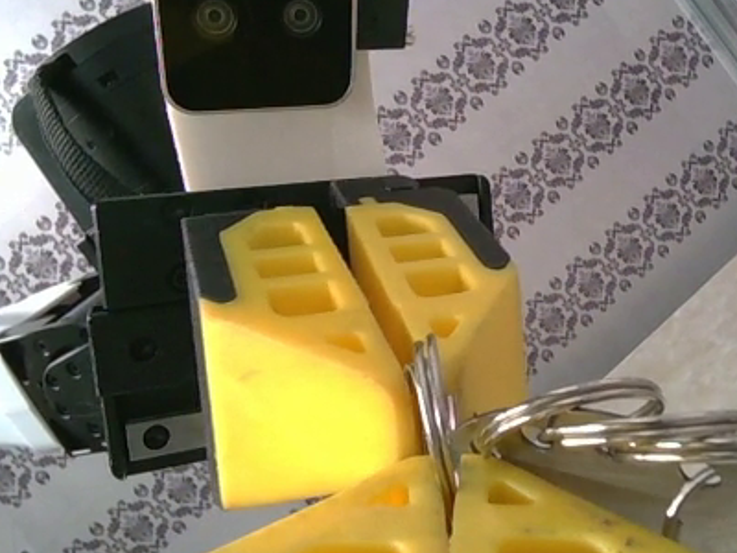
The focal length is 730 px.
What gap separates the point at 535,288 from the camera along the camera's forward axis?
0.80m

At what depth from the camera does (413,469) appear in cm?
8.8

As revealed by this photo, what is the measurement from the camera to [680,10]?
2.509ft

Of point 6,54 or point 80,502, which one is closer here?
point 6,54

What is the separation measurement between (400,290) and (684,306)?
27.94 inches

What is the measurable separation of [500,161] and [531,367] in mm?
235

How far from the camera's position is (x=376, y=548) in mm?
73

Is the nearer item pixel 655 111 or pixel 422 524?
pixel 422 524

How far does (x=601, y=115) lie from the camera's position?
0.78m

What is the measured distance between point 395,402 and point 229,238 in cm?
5.4

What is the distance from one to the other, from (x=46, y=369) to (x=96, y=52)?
12.5 cm

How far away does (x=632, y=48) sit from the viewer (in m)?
0.77

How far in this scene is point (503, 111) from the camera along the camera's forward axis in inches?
30.41

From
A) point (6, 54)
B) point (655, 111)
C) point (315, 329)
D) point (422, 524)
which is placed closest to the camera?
point (422, 524)

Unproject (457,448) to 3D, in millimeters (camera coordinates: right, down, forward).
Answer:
(12, 23, 98)

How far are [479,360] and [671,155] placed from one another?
76.8 cm

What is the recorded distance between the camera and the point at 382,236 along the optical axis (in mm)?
141

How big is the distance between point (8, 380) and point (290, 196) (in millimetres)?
188

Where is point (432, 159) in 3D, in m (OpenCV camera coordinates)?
(0.069, -0.127, 0.775)

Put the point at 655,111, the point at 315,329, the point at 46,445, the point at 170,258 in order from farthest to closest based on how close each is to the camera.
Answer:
the point at 655,111
the point at 46,445
the point at 170,258
the point at 315,329

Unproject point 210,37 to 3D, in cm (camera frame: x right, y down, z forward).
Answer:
(-3.5, -5.4, 16.3)

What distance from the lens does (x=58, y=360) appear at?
282 mm

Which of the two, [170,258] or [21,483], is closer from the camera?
[170,258]
